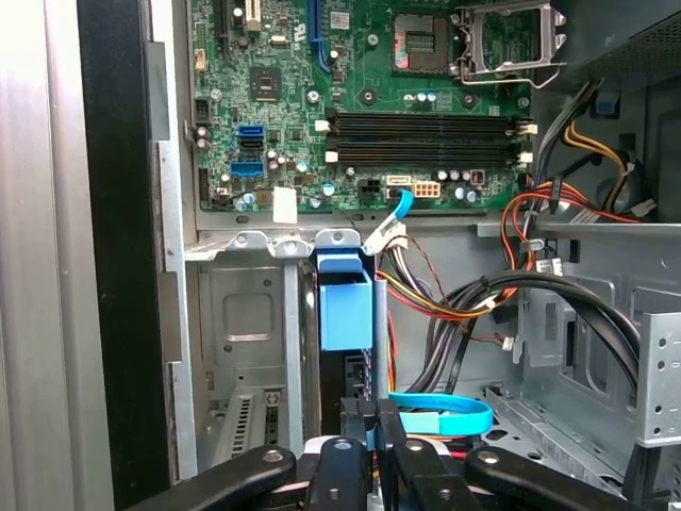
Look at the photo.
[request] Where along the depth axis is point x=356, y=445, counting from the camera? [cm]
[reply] 11.6 cm.
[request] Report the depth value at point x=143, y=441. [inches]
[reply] 5.7 in.
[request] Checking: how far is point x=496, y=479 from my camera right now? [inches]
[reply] 3.9 in.
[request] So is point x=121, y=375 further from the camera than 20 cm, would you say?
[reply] No.
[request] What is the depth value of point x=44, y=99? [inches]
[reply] 11.5 in.
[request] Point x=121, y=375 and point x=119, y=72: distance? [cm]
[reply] 10.0 cm.
